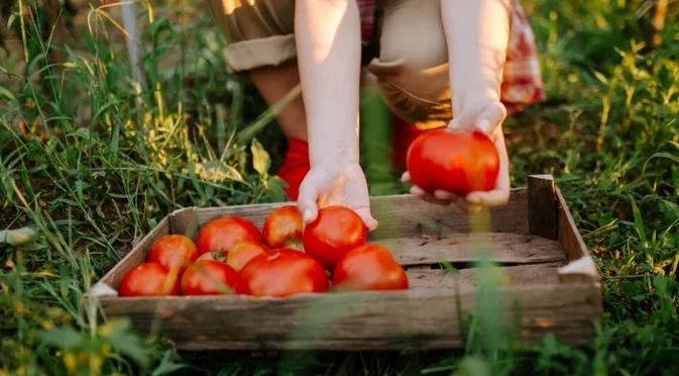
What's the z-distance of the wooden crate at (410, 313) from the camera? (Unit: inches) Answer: Somewhere near 40.9 in.
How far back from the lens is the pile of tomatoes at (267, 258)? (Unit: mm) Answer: It's roughly 1121 mm from the lens.
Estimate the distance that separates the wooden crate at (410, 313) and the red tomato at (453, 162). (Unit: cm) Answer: ~16.9 cm
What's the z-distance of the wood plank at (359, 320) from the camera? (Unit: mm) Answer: It's roughly 1045 mm from the lens.
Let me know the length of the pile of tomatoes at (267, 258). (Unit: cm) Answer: 28.4 cm, roughly.
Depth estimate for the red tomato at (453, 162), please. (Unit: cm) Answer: Approximately 110.7 cm.
